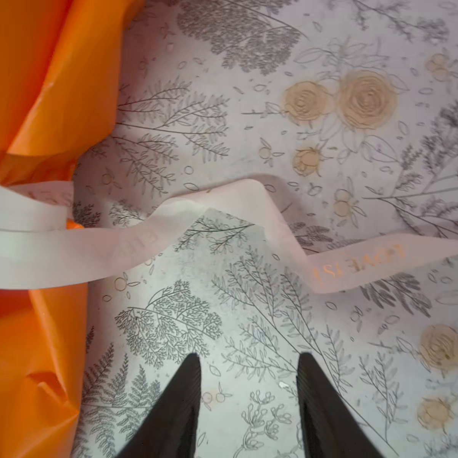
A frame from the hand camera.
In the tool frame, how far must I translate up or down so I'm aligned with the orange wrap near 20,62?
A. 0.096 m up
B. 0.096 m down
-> A.
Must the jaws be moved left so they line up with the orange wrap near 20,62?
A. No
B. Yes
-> B.
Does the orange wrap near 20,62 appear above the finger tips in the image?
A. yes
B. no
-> A.
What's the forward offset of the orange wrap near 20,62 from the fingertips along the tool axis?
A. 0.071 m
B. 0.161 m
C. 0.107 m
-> A.
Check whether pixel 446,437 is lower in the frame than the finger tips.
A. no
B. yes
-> B.
